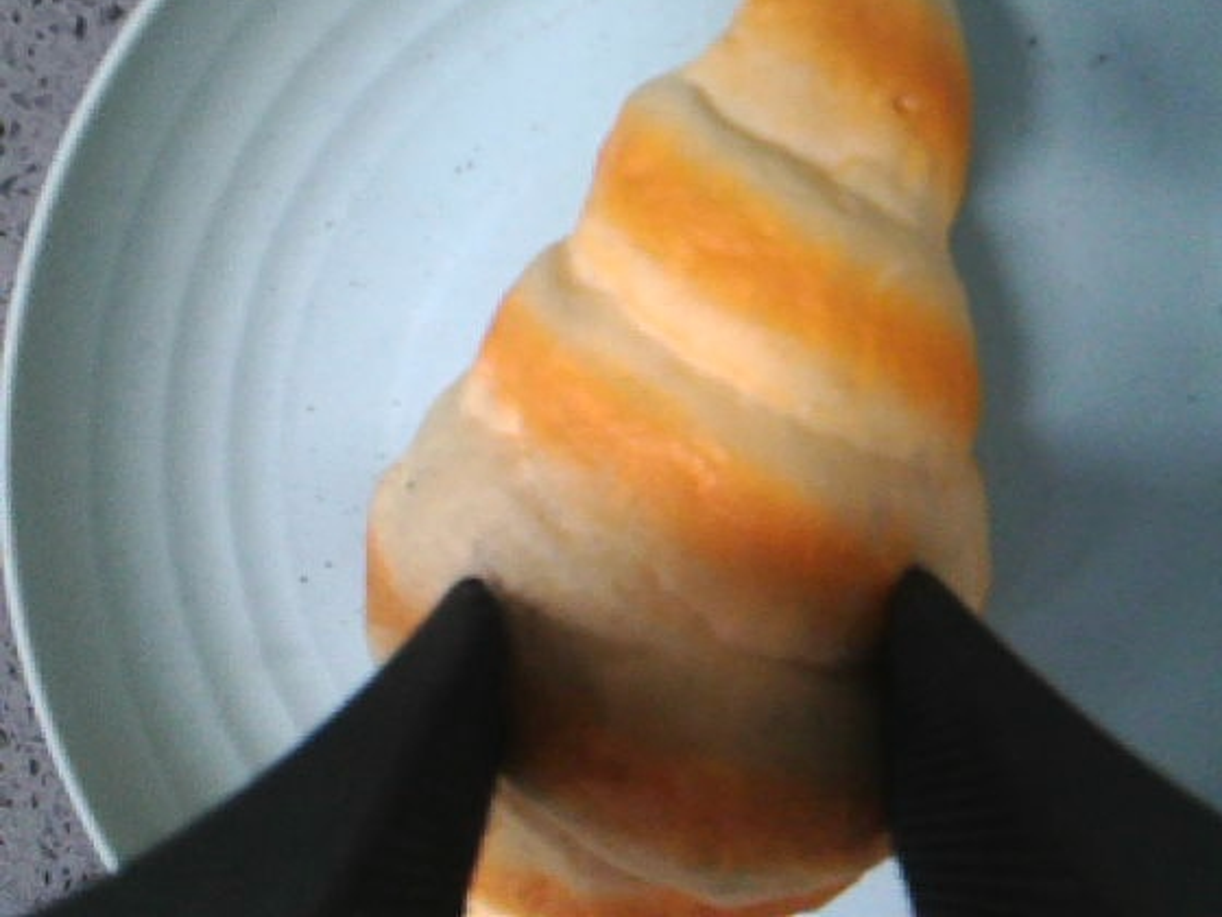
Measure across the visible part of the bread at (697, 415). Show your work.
Physical size ~ 6.1 cm
Edges: (422, 426), (979, 405)
Apparent size = sqrt((979 - 422)**2 + (426 - 405)**2) = 557 px
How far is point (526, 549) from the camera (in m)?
0.10
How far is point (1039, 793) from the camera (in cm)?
8.1
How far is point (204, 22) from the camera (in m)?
0.14
